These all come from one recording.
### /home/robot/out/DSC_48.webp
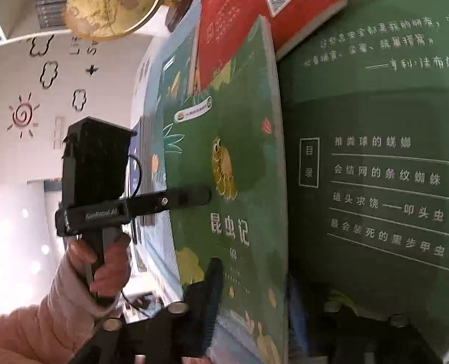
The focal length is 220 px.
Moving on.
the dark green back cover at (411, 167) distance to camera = 0.071 metres
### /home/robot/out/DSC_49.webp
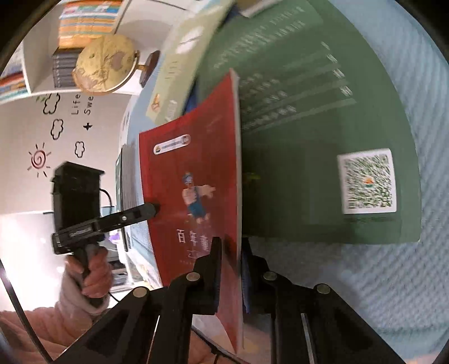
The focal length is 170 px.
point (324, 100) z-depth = 0.075 metres
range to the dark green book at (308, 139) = 0.086 metres
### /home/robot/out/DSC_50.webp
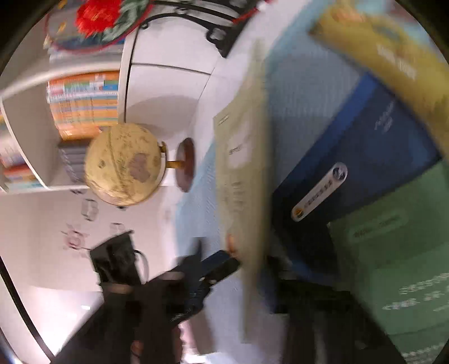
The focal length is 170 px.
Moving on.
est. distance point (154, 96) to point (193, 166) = 0.198 metres
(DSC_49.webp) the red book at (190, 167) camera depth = 0.177 metres
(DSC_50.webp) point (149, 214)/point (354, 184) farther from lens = Point (149, 214)
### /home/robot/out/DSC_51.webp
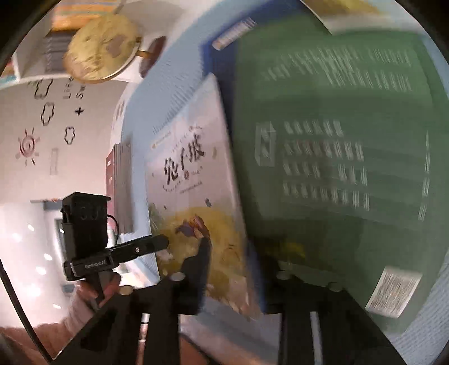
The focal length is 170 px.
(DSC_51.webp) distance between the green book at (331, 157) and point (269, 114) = 0.064 metres
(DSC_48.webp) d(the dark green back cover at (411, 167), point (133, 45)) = 1.937 metres
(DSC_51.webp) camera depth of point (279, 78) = 0.123 metres
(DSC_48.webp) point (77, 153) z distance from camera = 0.221 metres
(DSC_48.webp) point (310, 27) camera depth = 0.105 metres
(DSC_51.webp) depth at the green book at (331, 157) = 0.104 metres
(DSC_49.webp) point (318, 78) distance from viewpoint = 0.073 metres
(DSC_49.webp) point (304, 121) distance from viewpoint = 0.087 metres
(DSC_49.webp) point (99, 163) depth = 1.303 metres
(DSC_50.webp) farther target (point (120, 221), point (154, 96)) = Point (120, 221)
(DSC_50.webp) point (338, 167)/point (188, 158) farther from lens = Point (188, 158)
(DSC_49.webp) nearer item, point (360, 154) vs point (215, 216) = Point (360, 154)
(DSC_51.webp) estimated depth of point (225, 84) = 0.166 metres
